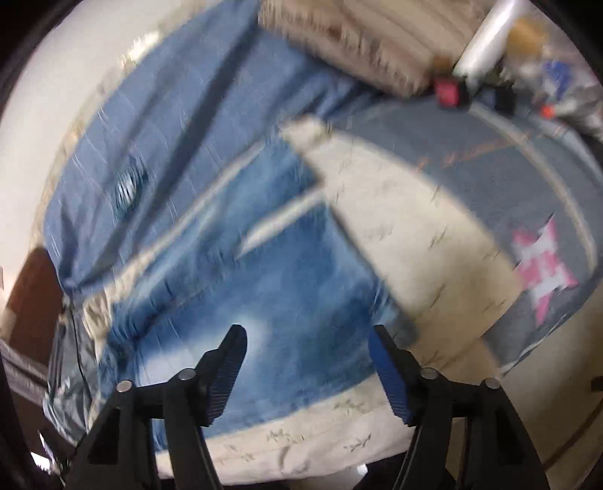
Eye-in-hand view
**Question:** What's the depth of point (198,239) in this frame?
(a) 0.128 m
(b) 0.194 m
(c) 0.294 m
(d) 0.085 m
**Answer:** (c) 0.294 m

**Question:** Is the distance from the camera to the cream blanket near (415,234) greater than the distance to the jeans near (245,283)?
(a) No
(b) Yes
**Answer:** (a) No

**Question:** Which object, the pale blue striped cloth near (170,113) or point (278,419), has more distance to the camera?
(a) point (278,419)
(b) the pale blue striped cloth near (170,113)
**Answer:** (b) the pale blue striped cloth near (170,113)

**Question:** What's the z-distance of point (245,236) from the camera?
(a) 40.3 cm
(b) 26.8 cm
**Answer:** (b) 26.8 cm

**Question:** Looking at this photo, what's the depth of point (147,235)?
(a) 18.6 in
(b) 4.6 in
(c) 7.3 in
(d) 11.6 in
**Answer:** (a) 18.6 in

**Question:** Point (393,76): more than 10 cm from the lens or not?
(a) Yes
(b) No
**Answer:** (a) Yes

